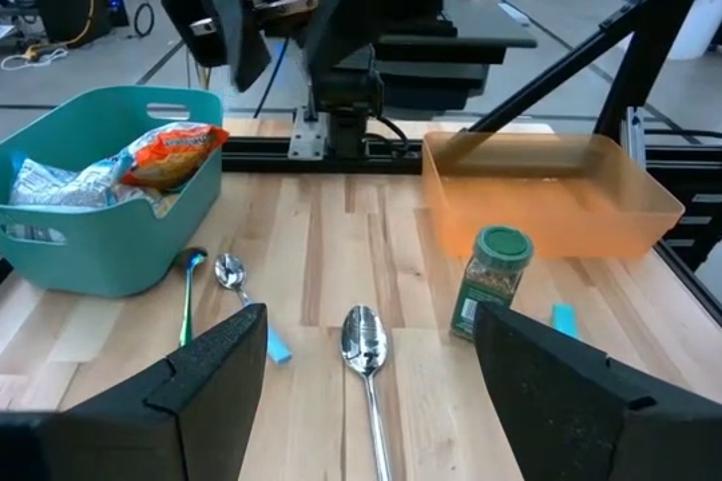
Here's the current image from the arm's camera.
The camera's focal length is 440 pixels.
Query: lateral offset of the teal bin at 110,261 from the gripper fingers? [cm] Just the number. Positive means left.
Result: 21.2
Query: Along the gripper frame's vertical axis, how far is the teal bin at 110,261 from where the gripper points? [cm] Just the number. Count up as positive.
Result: -9.2
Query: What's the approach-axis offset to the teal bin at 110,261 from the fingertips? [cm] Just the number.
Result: 26.4
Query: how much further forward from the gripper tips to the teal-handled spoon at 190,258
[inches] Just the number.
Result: 13.1
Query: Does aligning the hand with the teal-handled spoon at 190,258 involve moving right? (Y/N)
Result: N.
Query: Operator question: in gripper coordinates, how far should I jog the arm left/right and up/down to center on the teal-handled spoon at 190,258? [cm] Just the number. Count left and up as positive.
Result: (16.3, -11.7)
